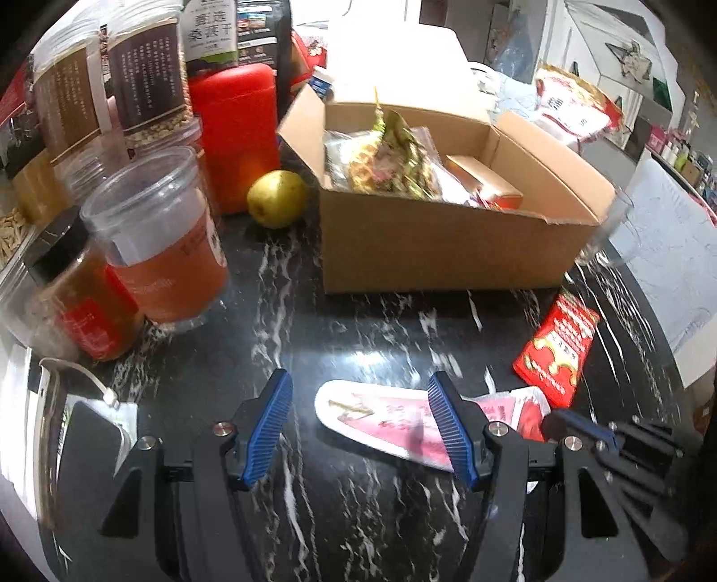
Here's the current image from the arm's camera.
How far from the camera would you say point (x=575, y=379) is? 16.0 cm.
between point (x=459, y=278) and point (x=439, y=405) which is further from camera Point (x=459, y=278).
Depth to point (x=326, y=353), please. 17.6 cm.
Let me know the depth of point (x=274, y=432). 9.2 cm.
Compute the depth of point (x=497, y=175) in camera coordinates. 27.5 cm.
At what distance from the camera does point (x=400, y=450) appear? 13.6 cm.
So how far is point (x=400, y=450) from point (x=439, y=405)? 5.3 cm.
